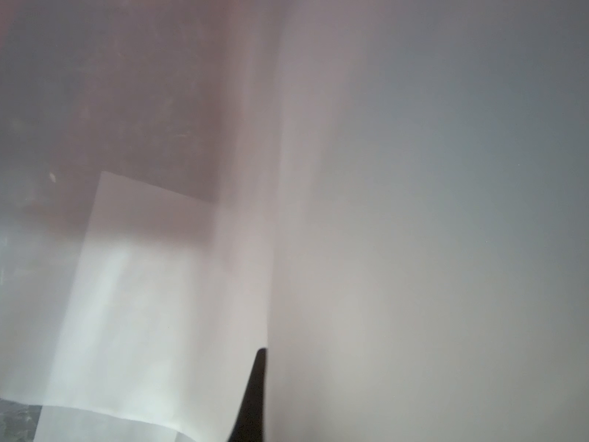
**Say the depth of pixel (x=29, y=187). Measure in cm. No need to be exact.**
12

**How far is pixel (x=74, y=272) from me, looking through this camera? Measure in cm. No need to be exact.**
13

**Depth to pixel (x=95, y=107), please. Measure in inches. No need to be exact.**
5

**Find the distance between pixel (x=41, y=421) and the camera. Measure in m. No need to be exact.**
0.13

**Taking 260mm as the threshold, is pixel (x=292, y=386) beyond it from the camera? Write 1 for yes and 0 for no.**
0

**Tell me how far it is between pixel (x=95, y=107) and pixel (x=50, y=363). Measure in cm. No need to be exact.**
14

